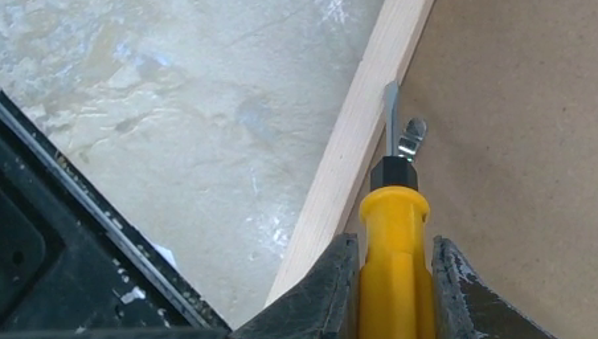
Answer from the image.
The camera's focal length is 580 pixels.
Measured from the camera, pixel (356, 58) is 228 millimeters away.
Pixel (385, 37) sits 209 millimeters from the camera.
The camera sees pixel (192, 35) at a depth of 254 millimeters.
The depth gap between pixel (269, 28) and the farther pixel (7, 195) is 38 millimeters.
